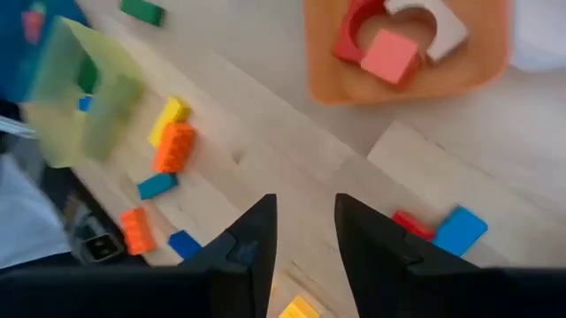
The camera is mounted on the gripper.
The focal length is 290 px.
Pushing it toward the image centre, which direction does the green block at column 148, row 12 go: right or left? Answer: right
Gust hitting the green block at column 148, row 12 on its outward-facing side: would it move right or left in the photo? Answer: right
